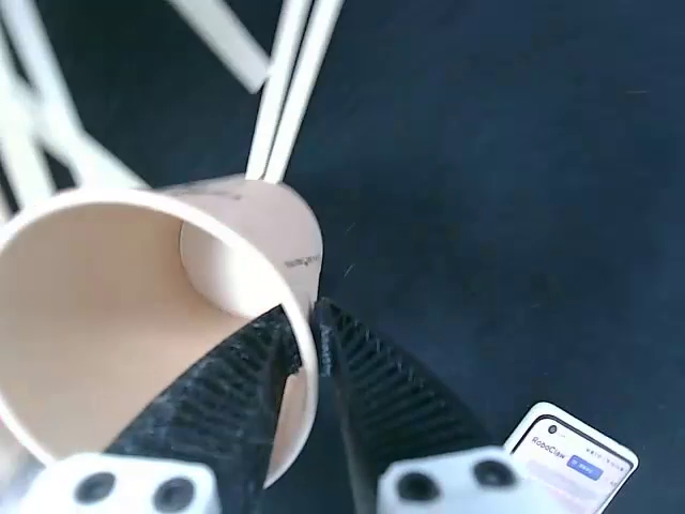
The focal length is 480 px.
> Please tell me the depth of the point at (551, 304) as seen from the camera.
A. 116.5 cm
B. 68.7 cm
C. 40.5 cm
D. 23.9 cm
D
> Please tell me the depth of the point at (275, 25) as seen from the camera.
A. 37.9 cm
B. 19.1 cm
B
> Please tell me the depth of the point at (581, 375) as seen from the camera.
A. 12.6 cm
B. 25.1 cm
B
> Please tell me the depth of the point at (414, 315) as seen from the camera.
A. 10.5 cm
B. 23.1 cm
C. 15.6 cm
B
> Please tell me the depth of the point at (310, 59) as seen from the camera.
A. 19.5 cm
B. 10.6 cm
A
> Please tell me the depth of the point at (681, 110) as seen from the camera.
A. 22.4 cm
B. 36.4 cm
A
